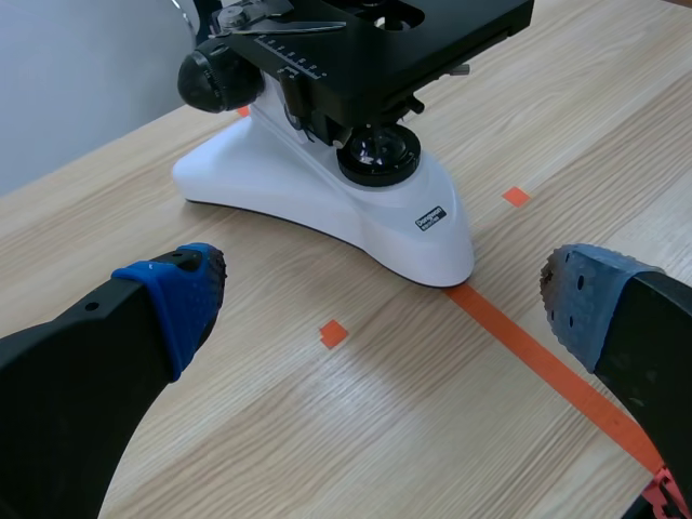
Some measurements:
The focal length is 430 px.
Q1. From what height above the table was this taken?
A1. 29.9 centimeters

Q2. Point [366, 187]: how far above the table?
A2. 7.5 centimeters

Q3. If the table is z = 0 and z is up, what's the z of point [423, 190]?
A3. 6.6 centimeters

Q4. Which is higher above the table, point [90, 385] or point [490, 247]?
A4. point [90, 385]

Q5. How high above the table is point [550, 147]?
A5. 0.0 centimeters

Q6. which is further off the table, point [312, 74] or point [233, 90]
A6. point [312, 74]

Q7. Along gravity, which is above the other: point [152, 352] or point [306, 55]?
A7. point [152, 352]

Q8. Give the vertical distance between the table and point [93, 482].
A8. 22.1 centimeters

